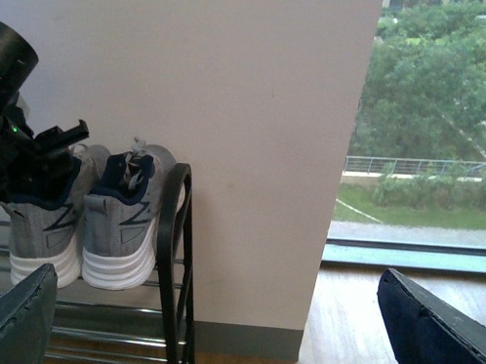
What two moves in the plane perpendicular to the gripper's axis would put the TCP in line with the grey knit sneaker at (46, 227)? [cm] 16.0 to the left, 17.4 down
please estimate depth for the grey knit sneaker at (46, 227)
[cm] 41.8
